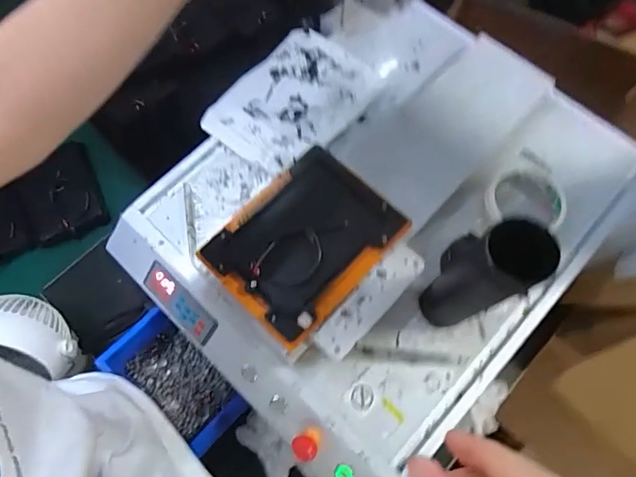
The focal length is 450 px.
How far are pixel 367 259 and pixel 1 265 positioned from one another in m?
0.624

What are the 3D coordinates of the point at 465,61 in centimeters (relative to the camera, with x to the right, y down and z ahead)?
(19.9, -23.9, 62.2)

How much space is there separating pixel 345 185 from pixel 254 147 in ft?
0.521

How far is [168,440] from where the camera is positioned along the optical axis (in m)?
0.512

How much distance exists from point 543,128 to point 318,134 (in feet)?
0.975

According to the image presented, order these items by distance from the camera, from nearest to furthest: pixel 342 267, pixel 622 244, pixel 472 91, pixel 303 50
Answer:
pixel 342 267 → pixel 622 244 → pixel 472 91 → pixel 303 50

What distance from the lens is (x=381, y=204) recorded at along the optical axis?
523mm

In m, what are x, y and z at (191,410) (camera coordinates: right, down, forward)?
(-0.178, 0.242, 0.630)

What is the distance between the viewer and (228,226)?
1.686ft

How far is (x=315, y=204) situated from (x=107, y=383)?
324mm

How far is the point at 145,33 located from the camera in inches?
12.47

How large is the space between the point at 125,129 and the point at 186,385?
42.9cm

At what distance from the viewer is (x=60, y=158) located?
792 mm

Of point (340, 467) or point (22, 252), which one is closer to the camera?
point (340, 467)

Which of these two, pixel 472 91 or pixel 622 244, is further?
pixel 472 91

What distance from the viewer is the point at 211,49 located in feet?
2.338

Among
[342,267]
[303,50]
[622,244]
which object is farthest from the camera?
[303,50]

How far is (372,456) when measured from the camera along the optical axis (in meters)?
0.480

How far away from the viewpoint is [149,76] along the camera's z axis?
704 millimetres

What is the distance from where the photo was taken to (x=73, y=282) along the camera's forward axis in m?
0.704

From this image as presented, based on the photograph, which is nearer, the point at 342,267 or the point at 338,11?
the point at 342,267

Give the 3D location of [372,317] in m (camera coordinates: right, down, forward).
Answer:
(0.058, 0.085, 0.491)

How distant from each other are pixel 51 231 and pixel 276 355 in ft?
1.560
